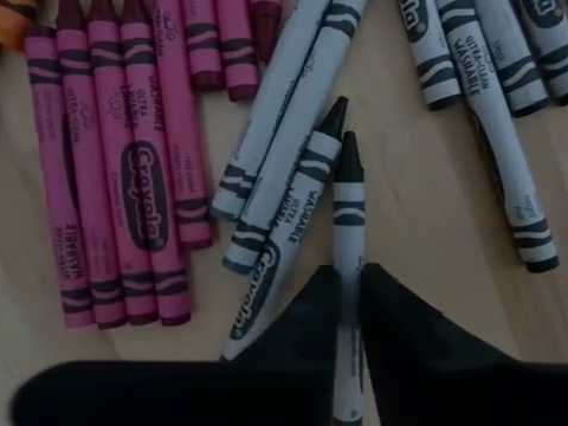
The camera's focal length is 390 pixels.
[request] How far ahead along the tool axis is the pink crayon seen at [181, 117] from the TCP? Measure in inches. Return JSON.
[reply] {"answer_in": 0.3}
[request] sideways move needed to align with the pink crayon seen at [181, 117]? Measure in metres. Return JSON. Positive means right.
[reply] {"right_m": -0.044}
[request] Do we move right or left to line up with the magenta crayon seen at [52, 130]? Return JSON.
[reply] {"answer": "left"}
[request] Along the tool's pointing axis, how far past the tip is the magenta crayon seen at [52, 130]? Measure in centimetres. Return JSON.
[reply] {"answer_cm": 0.6}
